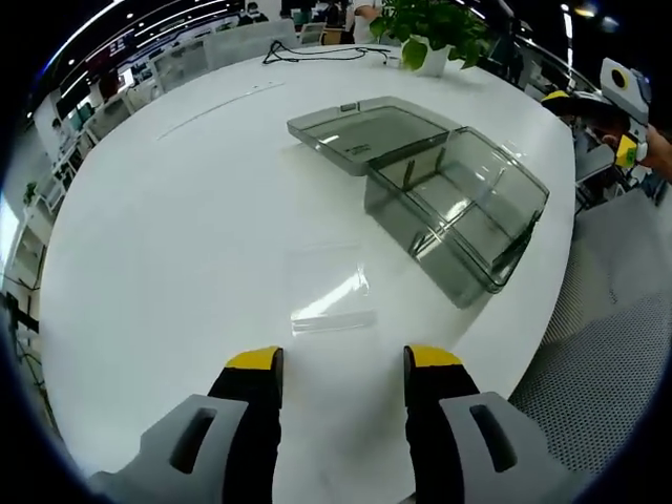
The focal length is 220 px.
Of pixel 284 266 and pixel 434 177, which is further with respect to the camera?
pixel 434 177

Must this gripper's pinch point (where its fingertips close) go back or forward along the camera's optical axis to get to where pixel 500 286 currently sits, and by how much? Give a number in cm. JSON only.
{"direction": "back", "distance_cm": 2.2}

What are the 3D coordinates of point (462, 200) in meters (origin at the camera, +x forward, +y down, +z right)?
(0.185, -0.049, 0.116)

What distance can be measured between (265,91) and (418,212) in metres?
0.40

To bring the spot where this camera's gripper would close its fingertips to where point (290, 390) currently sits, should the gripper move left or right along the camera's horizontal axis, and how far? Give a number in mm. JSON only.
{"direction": "left", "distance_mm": 33}

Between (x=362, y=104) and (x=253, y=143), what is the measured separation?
140 millimetres

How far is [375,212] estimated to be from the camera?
0.529 ft

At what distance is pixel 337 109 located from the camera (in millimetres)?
214

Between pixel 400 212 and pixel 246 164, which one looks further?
pixel 246 164

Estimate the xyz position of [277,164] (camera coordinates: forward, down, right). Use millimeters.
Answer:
(204, -87, -63)

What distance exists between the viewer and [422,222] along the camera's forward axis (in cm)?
12.0

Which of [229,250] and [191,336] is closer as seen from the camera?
[191,336]

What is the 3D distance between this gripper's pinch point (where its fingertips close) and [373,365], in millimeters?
18

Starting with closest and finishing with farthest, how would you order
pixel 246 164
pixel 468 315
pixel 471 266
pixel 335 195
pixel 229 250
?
pixel 471 266, pixel 468 315, pixel 229 250, pixel 335 195, pixel 246 164

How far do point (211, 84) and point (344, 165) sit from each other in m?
0.64

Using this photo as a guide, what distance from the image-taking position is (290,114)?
0.27 meters

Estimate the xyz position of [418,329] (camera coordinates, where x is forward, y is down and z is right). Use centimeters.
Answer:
(12.8, 5.0, 4.9)

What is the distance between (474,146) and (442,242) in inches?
6.30

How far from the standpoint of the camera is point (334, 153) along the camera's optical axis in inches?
6.36

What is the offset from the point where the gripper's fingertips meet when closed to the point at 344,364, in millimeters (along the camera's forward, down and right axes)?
(2, 8, -1)

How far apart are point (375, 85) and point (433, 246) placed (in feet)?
1.30

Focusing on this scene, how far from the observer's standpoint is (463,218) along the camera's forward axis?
17.3 cm

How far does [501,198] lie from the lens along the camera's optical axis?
190 millimetres

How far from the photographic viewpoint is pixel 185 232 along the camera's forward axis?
0.528 ft

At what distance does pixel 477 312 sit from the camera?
13.2cm

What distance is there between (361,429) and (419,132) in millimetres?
262

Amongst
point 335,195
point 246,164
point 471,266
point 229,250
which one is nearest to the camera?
point 471,266
